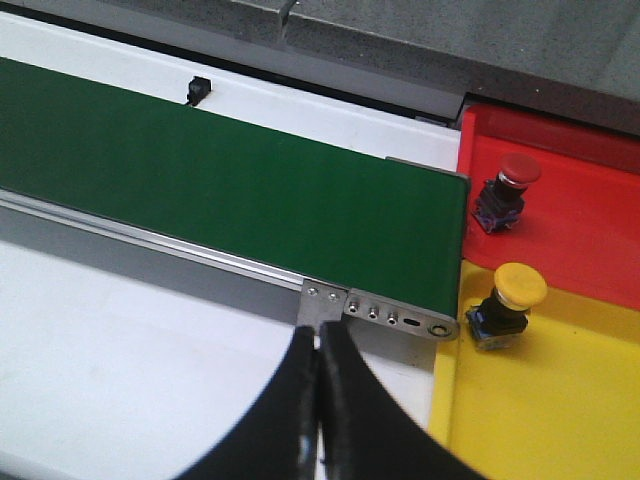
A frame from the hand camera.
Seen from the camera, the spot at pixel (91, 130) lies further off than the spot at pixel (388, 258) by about 5.8 cm.
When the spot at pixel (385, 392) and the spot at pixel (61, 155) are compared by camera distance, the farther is the spot at pixel (61, 155).
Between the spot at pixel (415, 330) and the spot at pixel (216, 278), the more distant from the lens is the spot at pixel (216, 278).
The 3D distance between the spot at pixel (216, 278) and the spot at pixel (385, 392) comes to 35.4 cm.
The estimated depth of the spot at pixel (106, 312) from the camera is 39.0 cm.
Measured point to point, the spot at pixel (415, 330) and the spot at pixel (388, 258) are 5.6 cm apart.
